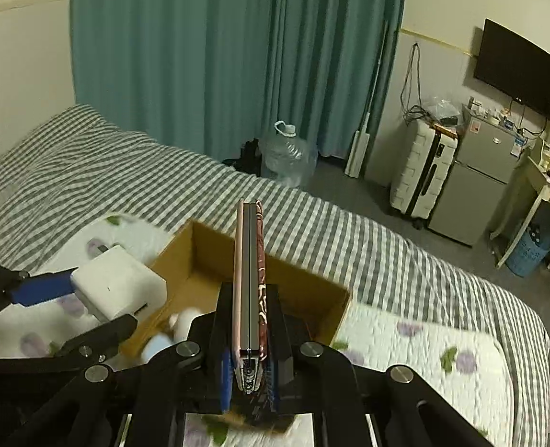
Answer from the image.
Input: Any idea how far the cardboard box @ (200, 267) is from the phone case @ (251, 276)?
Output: Estimated: 36 centimeters.
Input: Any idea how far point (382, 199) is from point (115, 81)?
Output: Estimated: 183 centimeters.
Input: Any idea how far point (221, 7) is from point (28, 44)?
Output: Estimated: 111 centimeters.
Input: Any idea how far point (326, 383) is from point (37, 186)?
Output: Estimated: 68 centimeters.
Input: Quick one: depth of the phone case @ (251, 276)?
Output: Maybe 10 centimeters.
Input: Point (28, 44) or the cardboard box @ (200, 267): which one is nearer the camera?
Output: The cardboard box @ (200, 267) is nearer the lens.
